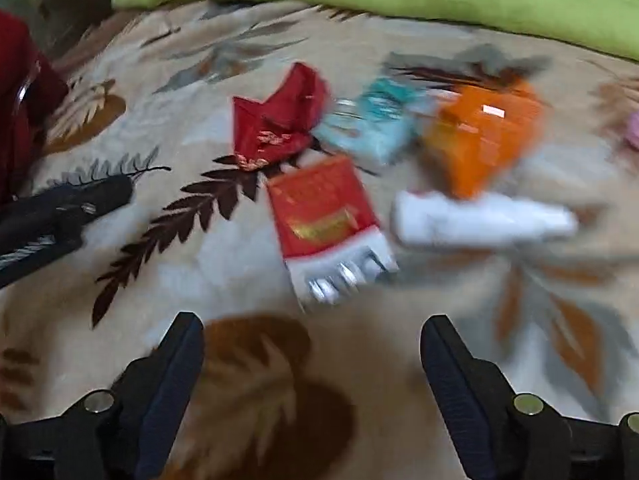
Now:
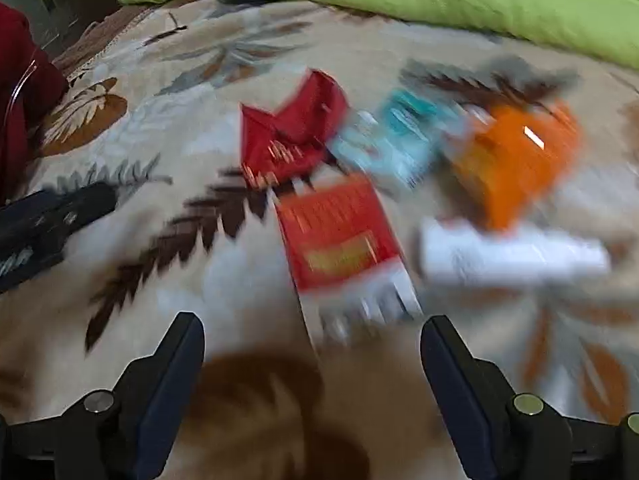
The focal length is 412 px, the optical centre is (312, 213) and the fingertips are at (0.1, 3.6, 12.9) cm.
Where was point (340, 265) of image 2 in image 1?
[324, 235]
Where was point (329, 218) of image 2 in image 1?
[314, 195]
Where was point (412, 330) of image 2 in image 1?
[393, 294]
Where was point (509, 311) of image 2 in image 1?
[480, 271]
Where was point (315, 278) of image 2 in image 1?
[302, 248]
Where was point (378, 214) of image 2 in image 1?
[358, 189]
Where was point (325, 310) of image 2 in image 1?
[311, 276]
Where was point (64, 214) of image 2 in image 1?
[81, 204]
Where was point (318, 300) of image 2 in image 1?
[305, 267]
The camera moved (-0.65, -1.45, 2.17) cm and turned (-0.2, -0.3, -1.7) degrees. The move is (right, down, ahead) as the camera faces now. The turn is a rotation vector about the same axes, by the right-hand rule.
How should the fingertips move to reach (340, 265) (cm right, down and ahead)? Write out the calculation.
Same point in image 1: (324, 235)
Lens distortion: small
With the camera's turn undone = (324, 235) rotated by (0.2, 0.3, 1.7) degrees = (326, 234)
Disparity in y = 234 - 265 = -31 px
Pixels from centre = 234 - 213 = 21 px
Depth = (focal length × move down - pixels from centre × move ahead) / disparity = (412 × (-1.45) - 21 × 2.17) / (-31) = (-597.4 - 45.57) / (-31) = -642.97 / (-31) = 20.7 cm
Right of the camera = (x - centre x) × depth / focal length = (340 - 312) × 20.7 / 412 = 1.4 cm
Down from the camera = (y - centre y) × depth / focal length = (265 - 213) × 20.7 / 412 = 2.6 cm
From the fingertips = (right, down, depth) - fingertips = (1.4, 2.6, 20.7) - (0.1, 3.6, 12.9) = (1.3, -1.0, 7.8) cm
Would closing now pinch that exact spot? no
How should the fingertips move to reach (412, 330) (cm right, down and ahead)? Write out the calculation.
Same point in image 1: (393, 294)
Lens distortion: too large to triangulate
Estimated depth ≈ 18.6 cm
Right of the camera ≈ 4.8 cm
Down from the camera ≈ 5.5 cm
From the fingertips = (right, down, depth) - fingertips = (4.8, 5.5, 18.6) - (0.1, 3.6, 12.9) = (4.7, 1.9, 5.7) cm
Would closing now pinch that exact spot? no
